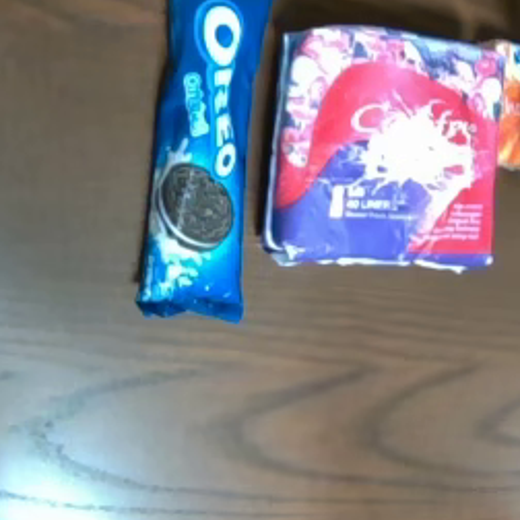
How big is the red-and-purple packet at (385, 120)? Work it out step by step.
Physical size: about 12.1 cm
Edges: (376, 263), (392, 32)
Size in pixels = sqrt((392 - 376)^2 + (263 - 32)^2) = 232 px
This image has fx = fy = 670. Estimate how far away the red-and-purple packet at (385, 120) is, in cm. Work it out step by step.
Depth = focal length * physical size / size in pixels = 670 * 12.1 / 232 = 34.9 cm
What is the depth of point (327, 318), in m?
0.41
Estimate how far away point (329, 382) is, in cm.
41.8
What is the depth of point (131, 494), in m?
0.38
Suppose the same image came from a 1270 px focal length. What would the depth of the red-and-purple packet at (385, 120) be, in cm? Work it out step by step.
Depth = focal length * physical size / size in pixels = 1270 * 12.1 / 232 = 66.2 cm
